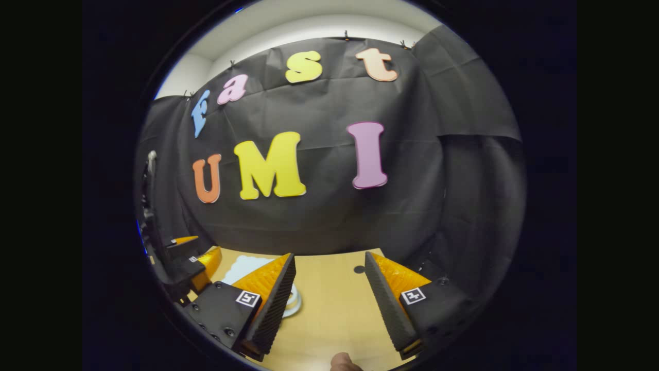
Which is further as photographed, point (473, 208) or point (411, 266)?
point (411, 266)

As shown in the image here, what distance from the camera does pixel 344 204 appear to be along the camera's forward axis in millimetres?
781

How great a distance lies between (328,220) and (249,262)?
0.495 m

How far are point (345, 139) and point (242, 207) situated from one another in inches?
25.75

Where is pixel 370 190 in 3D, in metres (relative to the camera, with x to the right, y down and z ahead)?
(0.199, -0.056, 0.772)

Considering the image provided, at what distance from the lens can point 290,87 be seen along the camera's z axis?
0.647 meters

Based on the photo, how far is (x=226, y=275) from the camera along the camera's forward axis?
0.648 m

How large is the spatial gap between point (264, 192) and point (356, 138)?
512mm

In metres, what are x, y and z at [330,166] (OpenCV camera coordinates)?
(0.012, -0.174, 0.732)

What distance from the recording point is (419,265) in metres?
0.921

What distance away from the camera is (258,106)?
68.4 centimetres

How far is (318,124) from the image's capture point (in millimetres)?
688

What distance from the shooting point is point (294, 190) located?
2.517ft

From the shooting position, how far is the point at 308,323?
17.12 inches

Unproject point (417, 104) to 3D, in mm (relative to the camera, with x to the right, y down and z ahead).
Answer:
(478, -587, 677)

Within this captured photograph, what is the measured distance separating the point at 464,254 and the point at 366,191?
70.1cm

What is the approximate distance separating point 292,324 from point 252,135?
0.937 metres

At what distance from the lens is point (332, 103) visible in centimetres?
66.5

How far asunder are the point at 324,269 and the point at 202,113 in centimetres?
128.0
